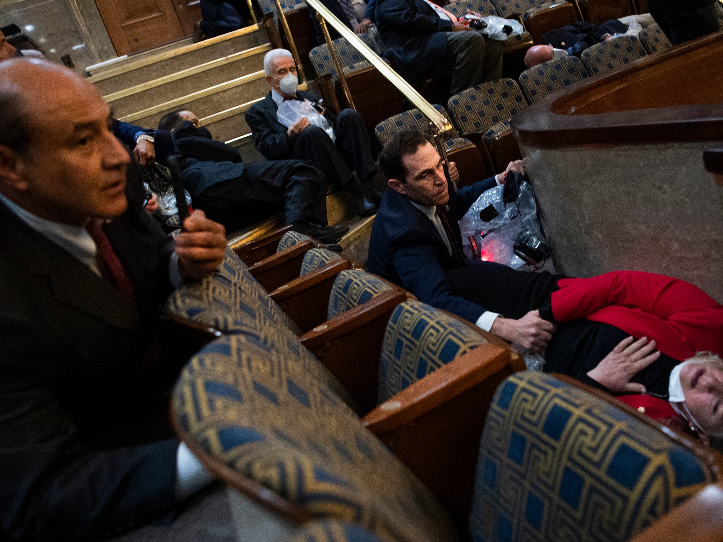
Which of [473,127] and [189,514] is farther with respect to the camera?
[473,127]

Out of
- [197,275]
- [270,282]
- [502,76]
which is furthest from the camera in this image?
[502,76]

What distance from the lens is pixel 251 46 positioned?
4.22m

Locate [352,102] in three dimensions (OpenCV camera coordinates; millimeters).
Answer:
(-59, -1043, 3547)

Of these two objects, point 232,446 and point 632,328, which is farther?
point 632,328

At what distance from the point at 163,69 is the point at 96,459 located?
3.87 meters

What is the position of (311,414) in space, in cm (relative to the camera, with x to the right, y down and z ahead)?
(-6, 16, 65)

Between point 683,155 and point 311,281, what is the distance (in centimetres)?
92

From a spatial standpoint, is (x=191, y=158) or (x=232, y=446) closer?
(x=232, y=446)

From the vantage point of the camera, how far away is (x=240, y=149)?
364 cm

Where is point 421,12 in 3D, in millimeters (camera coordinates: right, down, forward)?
(401, -1733, 3845)

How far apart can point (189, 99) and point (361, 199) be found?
4.86 ft

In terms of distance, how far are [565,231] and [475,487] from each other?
3.81 feet

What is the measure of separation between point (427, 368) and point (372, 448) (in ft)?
0.89

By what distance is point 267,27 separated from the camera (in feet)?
13.7

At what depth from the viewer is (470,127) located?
3453 mm

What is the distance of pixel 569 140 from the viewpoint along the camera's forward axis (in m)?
1.54

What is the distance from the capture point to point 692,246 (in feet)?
4.52

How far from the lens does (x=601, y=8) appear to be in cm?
483

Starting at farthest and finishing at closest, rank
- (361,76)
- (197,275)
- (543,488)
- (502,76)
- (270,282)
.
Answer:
(502,76) > (361,76) > (270,282) > (197,275) > (543,488)

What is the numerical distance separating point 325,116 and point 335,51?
2.62 feet

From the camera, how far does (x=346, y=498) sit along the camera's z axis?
429 mm

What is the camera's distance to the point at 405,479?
75cm
